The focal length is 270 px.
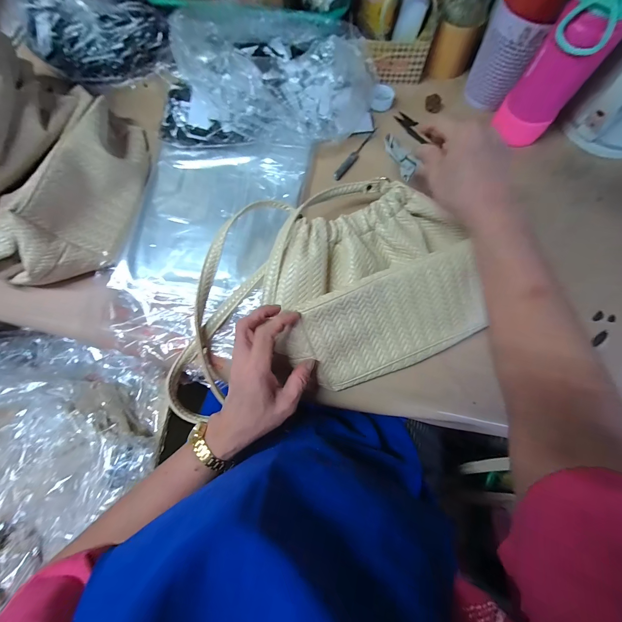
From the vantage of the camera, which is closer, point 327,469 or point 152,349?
point 327,469

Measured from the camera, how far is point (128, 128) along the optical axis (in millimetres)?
468

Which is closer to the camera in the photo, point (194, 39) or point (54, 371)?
point (194, 39)

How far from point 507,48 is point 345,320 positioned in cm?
45.8

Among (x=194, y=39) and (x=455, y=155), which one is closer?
(x=455, y=155)

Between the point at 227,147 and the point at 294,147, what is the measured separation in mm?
111

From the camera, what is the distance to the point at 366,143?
1.485 ft

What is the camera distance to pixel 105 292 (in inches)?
15.06

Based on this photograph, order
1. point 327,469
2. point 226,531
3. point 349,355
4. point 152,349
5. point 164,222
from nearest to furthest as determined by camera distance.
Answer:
point 226,531 < point 327,469 < point 349,355 < point 152,349 < point 164,222

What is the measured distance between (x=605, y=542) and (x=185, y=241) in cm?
49.6

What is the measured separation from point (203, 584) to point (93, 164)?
48.6 centimetres

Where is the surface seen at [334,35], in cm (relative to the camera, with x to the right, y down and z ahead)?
(3.7, -43.6, 43.4)

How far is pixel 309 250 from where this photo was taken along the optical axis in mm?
344

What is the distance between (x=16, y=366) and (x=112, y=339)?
31.2 centimetres

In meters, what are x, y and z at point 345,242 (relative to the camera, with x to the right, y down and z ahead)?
(0.046, -0.090, 0.363)

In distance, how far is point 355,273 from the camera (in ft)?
1.160

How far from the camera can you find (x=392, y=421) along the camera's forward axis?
1.383 ft

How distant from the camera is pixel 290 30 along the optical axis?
0.438m

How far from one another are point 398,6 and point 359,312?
0.528 m

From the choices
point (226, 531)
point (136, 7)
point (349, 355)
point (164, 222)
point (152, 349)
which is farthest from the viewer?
point (136, 7)

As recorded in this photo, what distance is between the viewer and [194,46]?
14.93 inches

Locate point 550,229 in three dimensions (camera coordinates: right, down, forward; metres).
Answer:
(0.351, -0.120, 0.402)

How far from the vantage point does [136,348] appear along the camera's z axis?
37.4 cm
